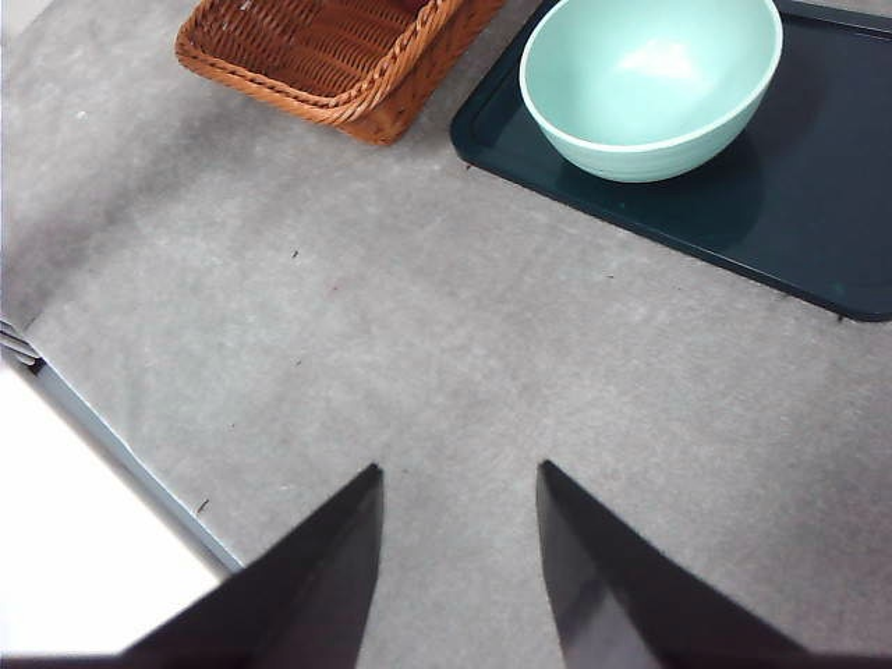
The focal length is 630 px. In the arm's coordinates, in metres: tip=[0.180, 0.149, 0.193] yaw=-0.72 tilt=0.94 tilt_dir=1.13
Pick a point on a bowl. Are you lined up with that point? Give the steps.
Bowl: pixel (639, 89)
Spot straight below the gripper: (600, 593)
Error right in the image ≈ 0.053 m
Error up in the image ≈ 0.261 m
Image right, in the arm's axes = (cos(yaw), sin(yaw)) = (cos(-0.72), sin(-0.72)) = (0.752, -0.659)
Image up, in the arm's axes = (-sin(yaw), cos(yaw)) = (0.659, 0.752)
Move = error right · image right + error up · image up = 0.053 · (0.752, -0.659) + 0.261 · (0.659, 0.752) = (0.212, 0.161) m
Goal = tip + move = (0.180, 0.149) + (0.212, 0.161) = (0.392, 0.310) m
Distance to move = √(0.212² + 0.161²) = 0.266 m
Lined up (within 0.02 m)? 0.266 ≥ 0.02, so no
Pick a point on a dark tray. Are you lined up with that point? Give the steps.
Dark tray: pixel (790, 209)
Spot straight below the gripper: (600, 593)
Error right in the image ≈ 0.110 m
Error up in the image ≈ 0.166 m
Image right, in the arm's axes = (cos(yaw), sin(yaw)) = (cos(-0.72), sin(-0.72)) = (0.752, -0.659)
Image up, in the arm's axes = (-sin(yaw), cos(yaw)) = (0.659, 0.752)
Move = error right · image right + error up · image up = 0.110 · (0.752, -0.659) + 0.166 · (0.659, 0.752) = (0.192, 0.052) m
Goal = tip + move = (0.180, 0.149) + (0.192, 0.052) = (0.372, 0.201) m
Distance to move = √(0.192² + 0.052²) = 0.199 m
Lined up (within 0.02 m)? 0.199 ≥ 0.02, so no
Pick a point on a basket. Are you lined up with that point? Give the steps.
Basket: pixel (354, 66)
Spot straight below the gripper: (600, 593)
Error right in the image ≈ -0.130 m
Error up in the image ≈ 0.347 m
Image right, in the arm's axes = (cos(yaw), sin(yaw)) = (cos(-0.72), sin(-0.72)) = (0.752, -0.659)
Image up, in the arm's axes = (-sin(yaw), cos(yaw)) = (0.659, 0.752)
Move = error right · image right + error up · image up = -0.130 · (0.752, -0.659) + 0.347 · (0.659, 0.752) = (0.131, 0.347) m
Goal = tip + move = (0.180, 0.149) + (0.131, 0.347) = (0.311, 0.496) m
Distance to move = √(0.131² + 0.347²) = 0.371 m
Lined up (within 0.02 m)? 0.371 ≥ 0.02, so no
